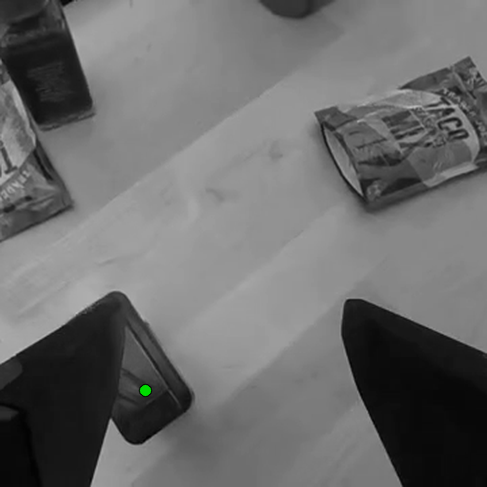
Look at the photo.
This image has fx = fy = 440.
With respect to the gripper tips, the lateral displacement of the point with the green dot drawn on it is 0.027 meters left.
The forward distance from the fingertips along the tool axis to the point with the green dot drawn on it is 0.046 meters.
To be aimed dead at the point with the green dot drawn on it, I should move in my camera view down.
